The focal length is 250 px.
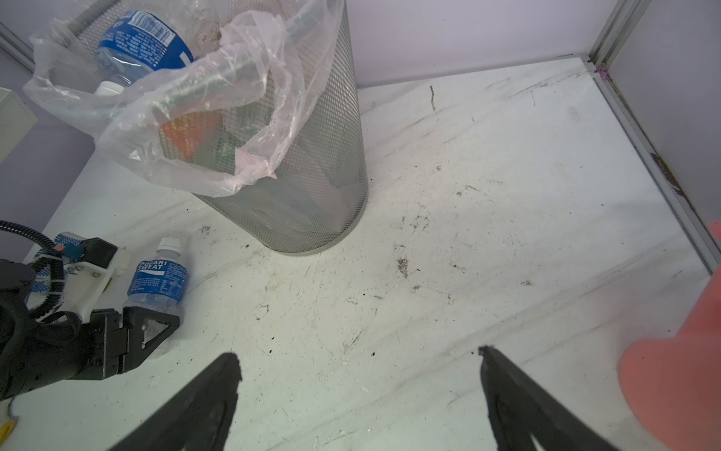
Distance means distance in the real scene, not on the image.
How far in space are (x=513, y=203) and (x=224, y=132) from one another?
38.2cm

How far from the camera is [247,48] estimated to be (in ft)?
0.453

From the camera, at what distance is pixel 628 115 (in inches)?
17.87

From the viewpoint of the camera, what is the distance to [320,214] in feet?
1.017

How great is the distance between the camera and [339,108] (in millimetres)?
240

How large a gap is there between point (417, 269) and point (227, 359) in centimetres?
29.8

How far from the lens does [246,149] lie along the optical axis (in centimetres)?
18.2

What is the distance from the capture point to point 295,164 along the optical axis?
8.99 inches

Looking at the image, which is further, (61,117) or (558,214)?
(558,214)

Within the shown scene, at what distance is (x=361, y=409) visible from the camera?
293 millimetres

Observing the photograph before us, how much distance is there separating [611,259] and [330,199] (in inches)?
14.09

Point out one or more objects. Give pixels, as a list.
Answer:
- grey mesh bin (312, 176)
- pink watering can (679, 379)

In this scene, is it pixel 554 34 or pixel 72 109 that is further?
pixel 554 34

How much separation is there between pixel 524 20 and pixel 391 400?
2.059ft

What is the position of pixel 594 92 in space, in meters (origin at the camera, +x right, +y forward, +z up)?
(0.412, 0.437, 0.203)

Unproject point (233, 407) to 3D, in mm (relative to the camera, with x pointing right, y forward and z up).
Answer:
(-44, 91, -64)

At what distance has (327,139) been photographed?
0.245 meters

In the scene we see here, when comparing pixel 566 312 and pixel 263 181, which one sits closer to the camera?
pixel 263 181
